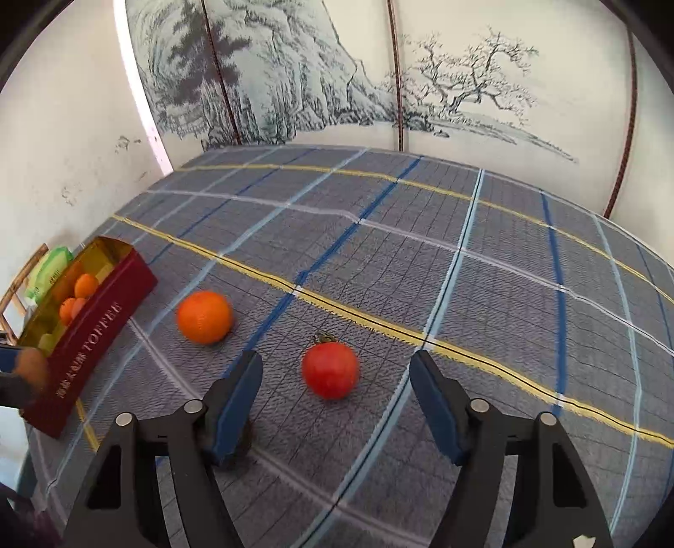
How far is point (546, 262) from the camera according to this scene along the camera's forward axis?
0.19 m

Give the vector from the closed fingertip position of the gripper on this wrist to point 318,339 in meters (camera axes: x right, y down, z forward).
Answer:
(-0.012, -0.001, 0.040)

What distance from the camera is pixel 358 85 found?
437 millimetres

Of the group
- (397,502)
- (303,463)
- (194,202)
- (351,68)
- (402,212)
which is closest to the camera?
(397,502)

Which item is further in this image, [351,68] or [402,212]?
[351,68]

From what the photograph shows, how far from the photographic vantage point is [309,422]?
13.1 cm

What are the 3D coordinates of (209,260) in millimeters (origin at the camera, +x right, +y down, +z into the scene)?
(-130, -26, 246)

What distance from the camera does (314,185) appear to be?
333mm

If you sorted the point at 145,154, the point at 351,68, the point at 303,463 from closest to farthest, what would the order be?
the point at 303,463 < the point at 351,68 < the point at 145,154

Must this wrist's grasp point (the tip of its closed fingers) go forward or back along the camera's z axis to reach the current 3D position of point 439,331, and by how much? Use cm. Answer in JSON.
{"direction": "forward", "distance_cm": 3.2}

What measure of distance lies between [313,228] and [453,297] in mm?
152

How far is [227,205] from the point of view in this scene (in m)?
0.33

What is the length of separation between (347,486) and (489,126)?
22.14 inches

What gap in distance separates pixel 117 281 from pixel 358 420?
0.794 ft

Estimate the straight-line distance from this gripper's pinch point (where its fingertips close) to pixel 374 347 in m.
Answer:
0.04

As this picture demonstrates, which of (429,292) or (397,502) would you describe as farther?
(429,292)

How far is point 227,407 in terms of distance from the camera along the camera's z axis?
0.232 ft

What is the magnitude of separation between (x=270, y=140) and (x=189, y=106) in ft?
1.23

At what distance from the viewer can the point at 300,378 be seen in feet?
0.50

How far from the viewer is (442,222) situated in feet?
0.80

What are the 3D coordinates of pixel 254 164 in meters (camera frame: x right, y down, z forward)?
(-0.157, -0.236, 0.445)

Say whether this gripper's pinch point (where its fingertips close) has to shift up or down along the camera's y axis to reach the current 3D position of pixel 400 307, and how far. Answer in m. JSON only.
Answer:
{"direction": "up", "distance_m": 0.022}

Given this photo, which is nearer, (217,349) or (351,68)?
(217,349)

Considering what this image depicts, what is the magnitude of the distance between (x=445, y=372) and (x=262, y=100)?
727mm

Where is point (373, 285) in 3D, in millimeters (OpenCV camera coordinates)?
(29, -1, 197)

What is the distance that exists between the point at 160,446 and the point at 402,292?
0.574ft

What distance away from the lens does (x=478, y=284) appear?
0.18 metres
